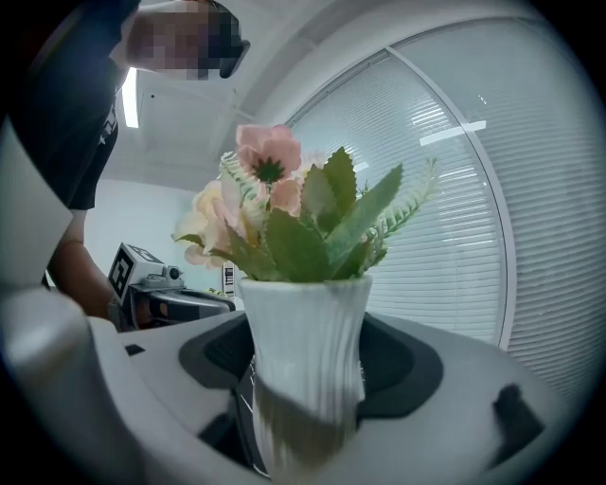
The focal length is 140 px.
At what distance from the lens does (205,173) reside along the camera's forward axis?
99.55 inches

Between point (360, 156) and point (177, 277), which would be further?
point (360, 156)

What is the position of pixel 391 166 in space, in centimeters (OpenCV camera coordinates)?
(35.9, -30.6, 49.2)

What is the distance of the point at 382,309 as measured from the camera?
48.7 cm

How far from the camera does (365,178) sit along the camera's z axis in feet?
1.909

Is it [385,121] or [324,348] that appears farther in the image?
[385,121]

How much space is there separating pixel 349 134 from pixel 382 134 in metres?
0.192

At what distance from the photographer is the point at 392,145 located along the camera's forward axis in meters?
0.483

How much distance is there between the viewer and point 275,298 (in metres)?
0.057

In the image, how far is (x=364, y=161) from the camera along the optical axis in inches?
23.15

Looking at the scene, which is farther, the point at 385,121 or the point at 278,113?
the point at 278,113

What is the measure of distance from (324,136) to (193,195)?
2783mm

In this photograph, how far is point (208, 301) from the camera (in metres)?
0.144

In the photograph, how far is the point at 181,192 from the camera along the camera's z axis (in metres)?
2.211

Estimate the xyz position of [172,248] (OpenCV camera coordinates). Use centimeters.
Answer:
(-224.9, 13.0, 195.1)

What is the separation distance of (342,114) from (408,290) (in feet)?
3.253

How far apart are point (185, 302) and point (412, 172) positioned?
0.702 metres

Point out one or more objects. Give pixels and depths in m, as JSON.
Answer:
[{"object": "ribbed white vase", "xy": [309, 350], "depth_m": 0.057}]
